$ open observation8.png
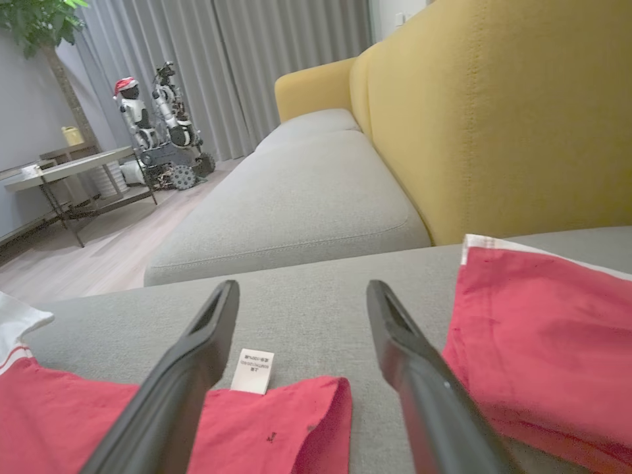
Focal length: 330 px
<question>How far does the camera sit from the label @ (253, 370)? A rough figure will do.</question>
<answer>249 millimeters.</answer>
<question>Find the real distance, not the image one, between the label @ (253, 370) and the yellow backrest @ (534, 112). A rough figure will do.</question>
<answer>452 millimeters.</answer>
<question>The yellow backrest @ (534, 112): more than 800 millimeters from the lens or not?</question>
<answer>No.</answer>
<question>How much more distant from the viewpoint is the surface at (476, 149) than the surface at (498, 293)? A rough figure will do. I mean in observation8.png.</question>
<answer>242 millimeters.</answer>
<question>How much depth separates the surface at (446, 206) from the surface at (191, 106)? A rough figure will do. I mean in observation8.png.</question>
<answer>2922 millimeters.</answer>
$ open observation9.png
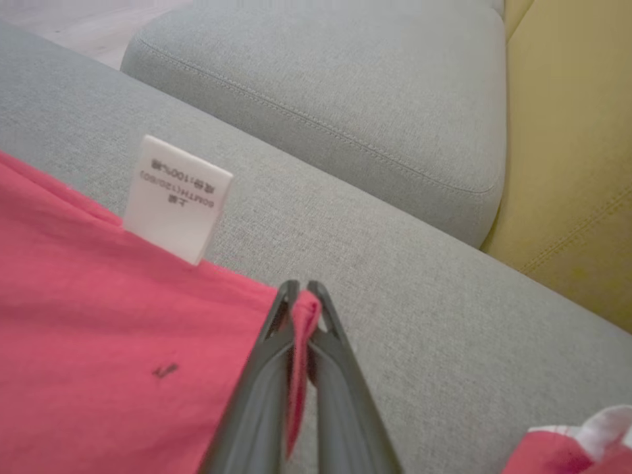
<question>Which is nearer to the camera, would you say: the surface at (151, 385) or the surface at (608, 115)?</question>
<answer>The surface at (151, 385).</answer>
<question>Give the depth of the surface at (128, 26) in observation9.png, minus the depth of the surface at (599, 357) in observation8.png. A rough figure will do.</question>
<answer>926 millimeters.</answer>
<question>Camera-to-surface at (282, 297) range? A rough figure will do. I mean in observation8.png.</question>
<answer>357 millimeters.</answer>
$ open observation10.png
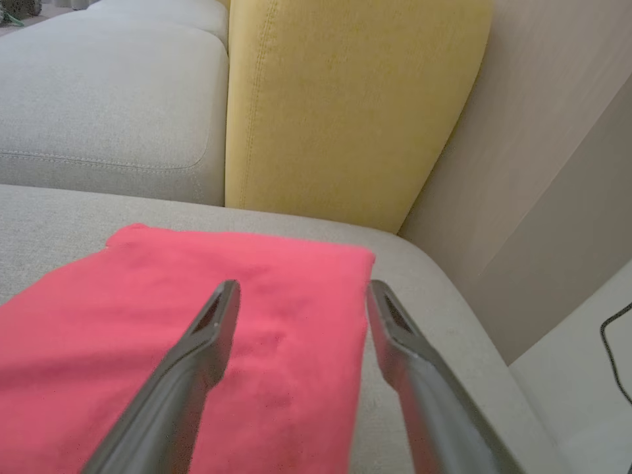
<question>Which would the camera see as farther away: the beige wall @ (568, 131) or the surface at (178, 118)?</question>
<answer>The surface at (178, 118).</answer>
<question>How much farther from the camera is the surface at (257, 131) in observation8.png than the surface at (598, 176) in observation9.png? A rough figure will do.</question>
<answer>3254 millimeters.</answer>
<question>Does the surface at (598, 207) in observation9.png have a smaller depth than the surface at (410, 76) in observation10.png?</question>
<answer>Yes.</answer>
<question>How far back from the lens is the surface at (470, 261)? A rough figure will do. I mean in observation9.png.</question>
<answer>265 millimeters.</answer>
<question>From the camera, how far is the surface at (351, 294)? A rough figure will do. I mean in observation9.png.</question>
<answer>198 millimeters.</answer>
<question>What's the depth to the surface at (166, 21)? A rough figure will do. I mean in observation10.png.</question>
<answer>1228 millimeters.</answer>
